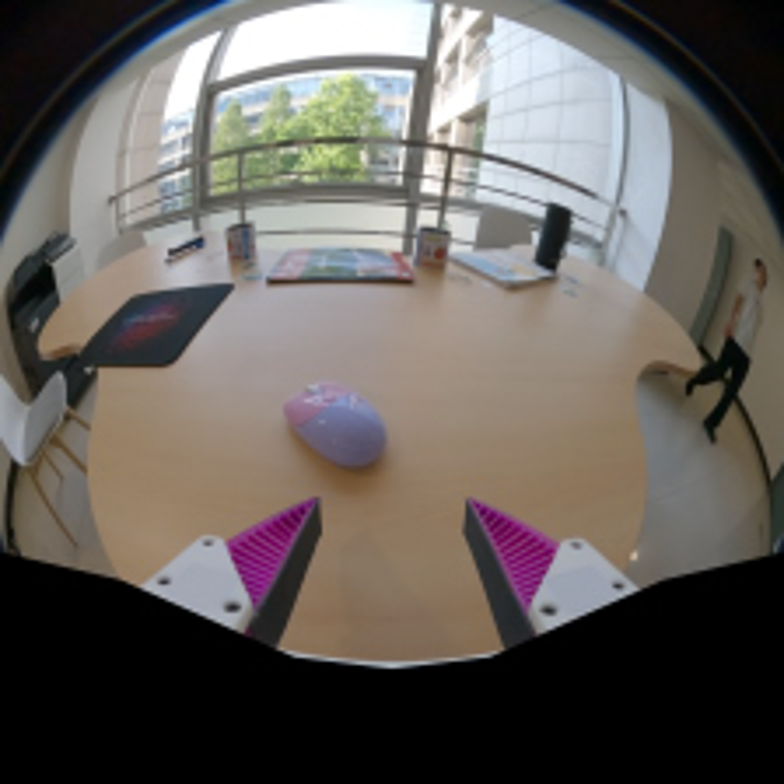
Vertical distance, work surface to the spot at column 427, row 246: 5.1 cm.
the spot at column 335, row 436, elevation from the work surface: 3.0 cm.
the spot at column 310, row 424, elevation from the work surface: 2.7 cm.
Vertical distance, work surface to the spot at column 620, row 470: 0.0 cm.
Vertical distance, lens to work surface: 21.8 cm.
